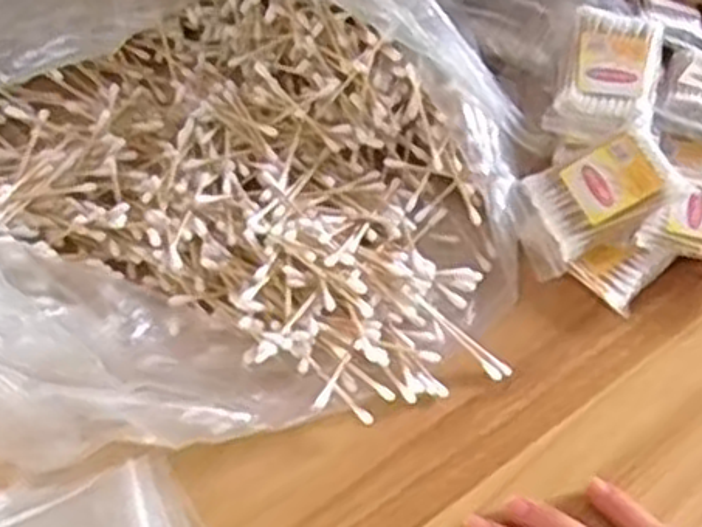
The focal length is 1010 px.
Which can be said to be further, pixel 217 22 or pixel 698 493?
pixel 217 22

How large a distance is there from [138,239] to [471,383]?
19.8cm

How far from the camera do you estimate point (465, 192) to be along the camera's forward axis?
57.1 cm

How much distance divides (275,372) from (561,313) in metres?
0.16

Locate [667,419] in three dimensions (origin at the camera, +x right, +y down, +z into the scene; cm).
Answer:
(16.3, 8.0, 51.3)

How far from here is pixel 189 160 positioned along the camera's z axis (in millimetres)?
582

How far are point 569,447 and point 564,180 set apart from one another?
148 millimetres

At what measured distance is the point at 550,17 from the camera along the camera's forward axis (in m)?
0.62

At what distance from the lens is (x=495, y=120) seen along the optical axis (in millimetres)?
579

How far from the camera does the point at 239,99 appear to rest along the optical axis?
0.61m

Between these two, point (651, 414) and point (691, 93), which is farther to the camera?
point (691, 93)

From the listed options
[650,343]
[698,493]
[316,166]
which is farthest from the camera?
[316,166]

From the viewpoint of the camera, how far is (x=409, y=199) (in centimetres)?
58.0

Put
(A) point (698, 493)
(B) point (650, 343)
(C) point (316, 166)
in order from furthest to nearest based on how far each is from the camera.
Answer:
(C) point (316, 166)
(B) point (650, 343)
(A) point (698, 493)

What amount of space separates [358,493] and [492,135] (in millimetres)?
216

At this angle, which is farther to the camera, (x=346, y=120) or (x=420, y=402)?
(x=346, y=120)

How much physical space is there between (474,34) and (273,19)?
12.5 centimetres

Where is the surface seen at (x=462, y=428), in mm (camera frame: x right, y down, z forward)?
(57, 85, 516)

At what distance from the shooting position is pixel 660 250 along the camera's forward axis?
1.791 ft

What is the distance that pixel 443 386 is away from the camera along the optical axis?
525mm

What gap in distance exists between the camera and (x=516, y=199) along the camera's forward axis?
1.871 feet

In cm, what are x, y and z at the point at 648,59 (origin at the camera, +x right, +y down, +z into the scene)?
(17.7, -12.1, 59.0)

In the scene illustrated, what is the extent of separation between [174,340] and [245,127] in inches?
5.49
